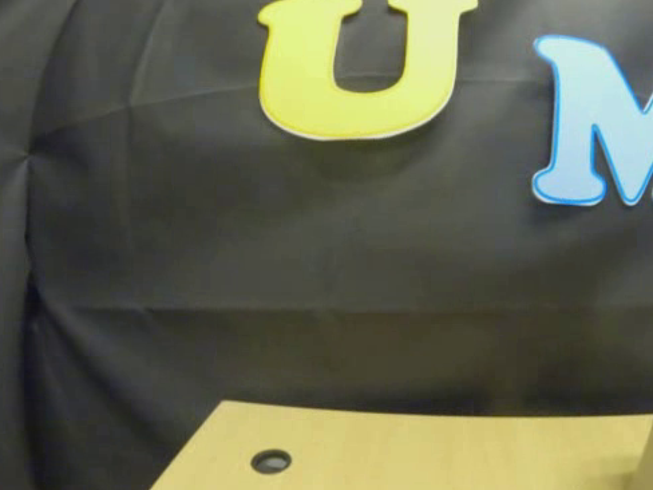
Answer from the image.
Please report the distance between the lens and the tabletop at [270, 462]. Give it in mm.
533 millimetres
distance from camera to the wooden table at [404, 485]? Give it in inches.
18.0 inches
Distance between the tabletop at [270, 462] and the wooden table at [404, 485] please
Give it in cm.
19.7 centimetres
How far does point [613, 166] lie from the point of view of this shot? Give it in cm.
57.0 centimetres
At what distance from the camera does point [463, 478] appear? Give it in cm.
45.3 centimetres
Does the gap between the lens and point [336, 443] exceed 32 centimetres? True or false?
true
